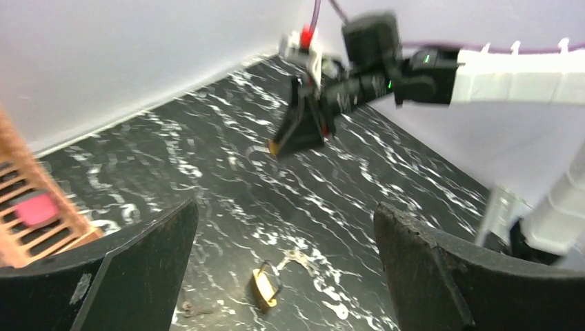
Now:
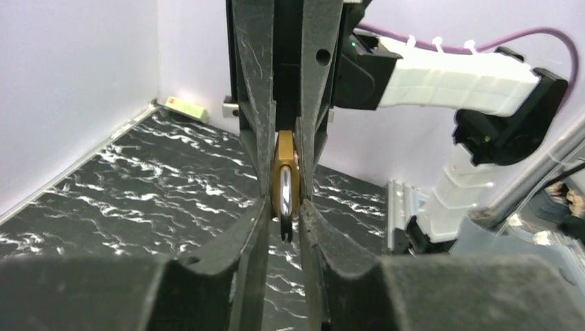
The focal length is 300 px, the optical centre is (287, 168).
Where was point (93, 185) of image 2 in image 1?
[223, 99]
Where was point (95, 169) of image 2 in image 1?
[225, 87]
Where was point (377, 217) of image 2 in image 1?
[473, 215]
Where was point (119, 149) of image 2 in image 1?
[248, 76]
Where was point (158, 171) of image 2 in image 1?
[276, 104]
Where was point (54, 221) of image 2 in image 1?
[190, 117]
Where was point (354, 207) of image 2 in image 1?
[451, 196]
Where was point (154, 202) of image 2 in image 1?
[267, 128]
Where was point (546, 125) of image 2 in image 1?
moved
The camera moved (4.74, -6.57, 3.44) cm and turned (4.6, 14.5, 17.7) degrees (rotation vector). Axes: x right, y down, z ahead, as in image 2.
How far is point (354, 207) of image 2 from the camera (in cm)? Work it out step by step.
Match in image 1: (451, 196)
Lens distortion: small
With the camera's turn undone = (451, 196) rotated by (-4.6, -14.5, -17.7) degrees = (368, 181)
Shift in y = 181 - 207 = -26 px
Pixels from centre = 181 - 168 = 13 px
Depth = (focal length * move down - pixels from centre * move ahead) / shift = (300 * (-6.57) - 13 * 3.44) / (-26) = (-1971 - 44.72) / (-26) = -2015.72 / (-26) = 77.5 cm
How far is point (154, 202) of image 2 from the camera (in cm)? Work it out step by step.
Match in image 1: (267, 128)
Lens distortion: small
With the camera's turn undone = (267, 128) rotated by (-4.6, -14.5, -17.7) degrees = (181, 171)
Shift in y = 171 - 202 = -31 px
Pixels from centre = 171 - 168 = 3 px
Depth = (focal length * move down - pixels from centre * move ahead) / shift = (300 * (-6.57) - 3 * 3.44) / (-31) = (-1971 - 10.32) / (-31) = -1981.32 / (-31) = 63.9 cm
